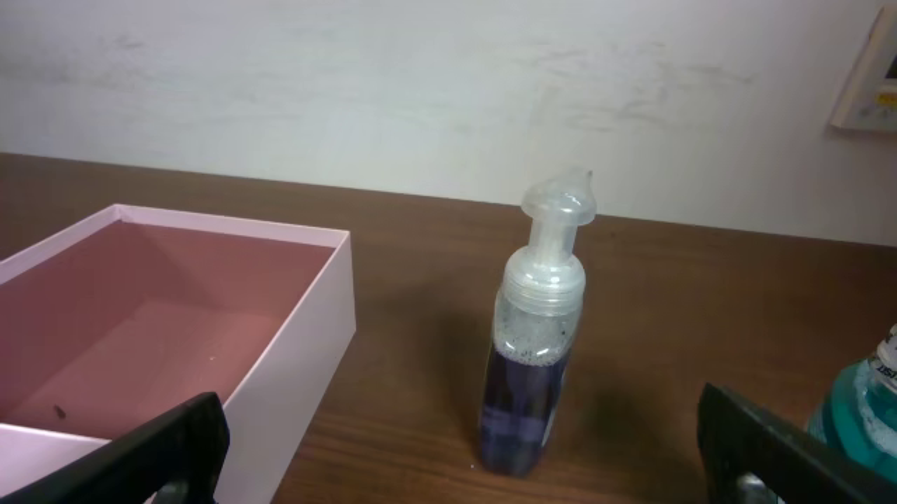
(1) How far vertically does the teal bottle sit from the gripper's forward line, in the gripper's own frame? [inches]
Solution: Just 2 inches down.
(2) How far is the teal bottle laterally from where the fingertips are? [inches]
Solution: Around 6 inches to the right.
(3) How far in front of the end effector tip, along its axis, is the teal bottle? [inches]
Solution: Approx. 2 inches.
